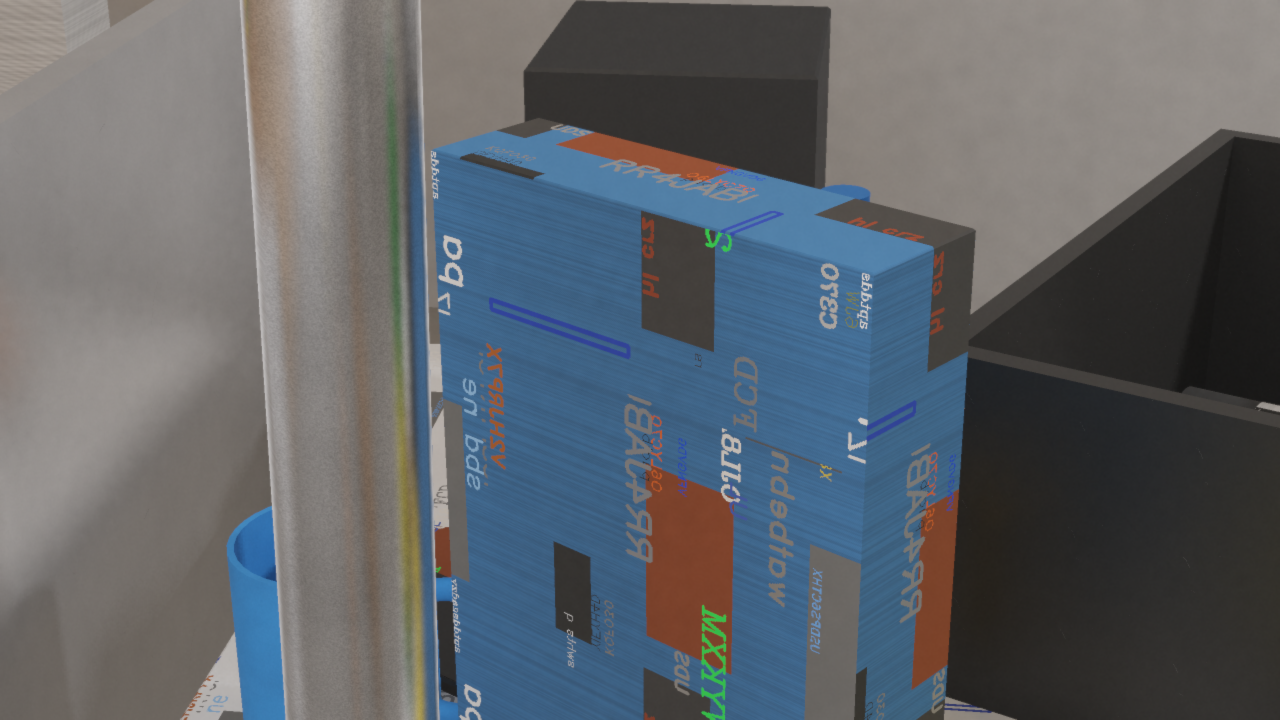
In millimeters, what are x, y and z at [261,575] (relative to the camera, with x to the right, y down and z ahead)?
(-166, 94, 856)

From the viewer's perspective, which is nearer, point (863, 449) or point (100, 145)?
point (863, 449)

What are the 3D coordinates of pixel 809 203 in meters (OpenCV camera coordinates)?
(0.057, -0.052, 0.653)

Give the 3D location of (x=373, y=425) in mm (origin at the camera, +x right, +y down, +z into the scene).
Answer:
(-70, 17, 512)

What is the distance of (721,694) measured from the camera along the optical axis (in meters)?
0.694

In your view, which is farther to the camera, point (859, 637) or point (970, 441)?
point (970, 441)

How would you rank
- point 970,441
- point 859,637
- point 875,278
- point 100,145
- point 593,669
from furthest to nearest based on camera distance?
point 100,145, point 970,441, point 593,669, point 859,637, point 875,278

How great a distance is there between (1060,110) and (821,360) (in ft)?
8.748

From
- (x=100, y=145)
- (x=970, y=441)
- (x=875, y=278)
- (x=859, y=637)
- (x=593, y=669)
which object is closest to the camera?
(x=875, y=278)

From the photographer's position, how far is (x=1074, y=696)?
0.863m

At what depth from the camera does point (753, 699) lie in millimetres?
683

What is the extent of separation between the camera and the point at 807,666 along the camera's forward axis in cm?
66.0

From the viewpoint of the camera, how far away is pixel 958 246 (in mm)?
624

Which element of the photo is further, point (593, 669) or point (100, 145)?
point (100, 145)

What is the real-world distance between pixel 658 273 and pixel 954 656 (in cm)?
32.0

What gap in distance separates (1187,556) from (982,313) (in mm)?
145

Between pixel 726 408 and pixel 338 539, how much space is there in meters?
0.171

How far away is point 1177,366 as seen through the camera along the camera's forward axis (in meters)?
1.139

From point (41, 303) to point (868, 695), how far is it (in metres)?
0.429

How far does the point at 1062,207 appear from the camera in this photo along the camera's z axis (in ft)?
10.620

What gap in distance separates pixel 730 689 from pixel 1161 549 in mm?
227

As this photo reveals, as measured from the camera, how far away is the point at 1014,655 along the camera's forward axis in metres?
0.873

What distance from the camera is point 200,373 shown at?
108.1 cm
